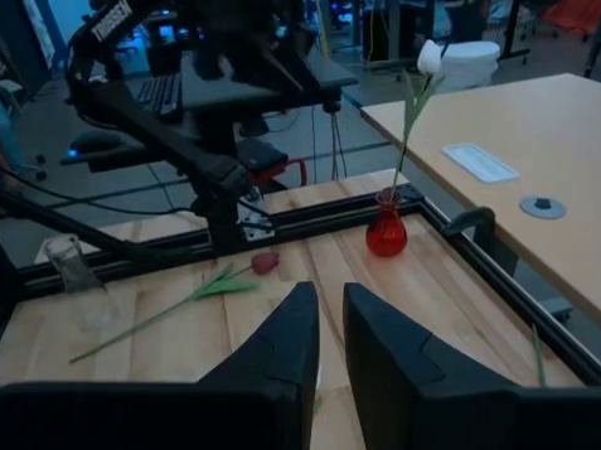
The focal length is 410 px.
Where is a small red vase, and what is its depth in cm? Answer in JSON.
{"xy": [386, 233], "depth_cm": 67.0}
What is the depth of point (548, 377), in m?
0.478
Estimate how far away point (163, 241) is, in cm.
73.5
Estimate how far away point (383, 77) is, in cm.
431.9
